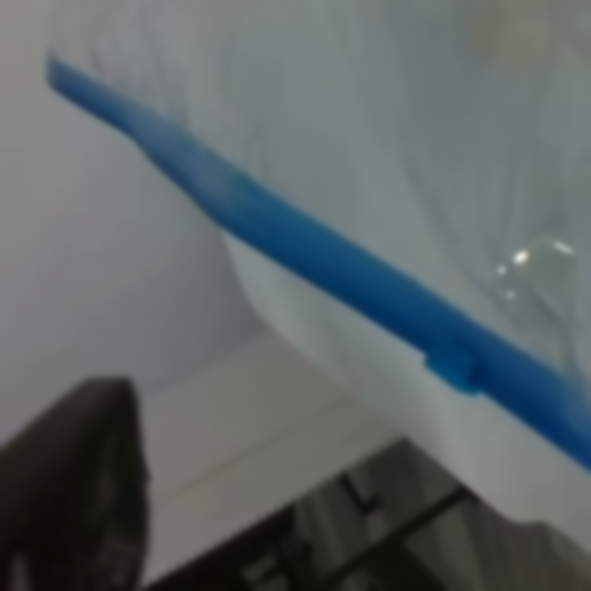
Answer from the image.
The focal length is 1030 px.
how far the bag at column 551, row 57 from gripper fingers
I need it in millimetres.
approximately 208 millimeters

